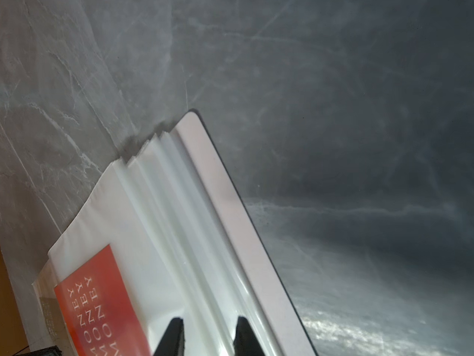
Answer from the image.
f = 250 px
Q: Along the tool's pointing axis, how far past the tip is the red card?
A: Estimated 0.093 metres.
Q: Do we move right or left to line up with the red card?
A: Left, I think.
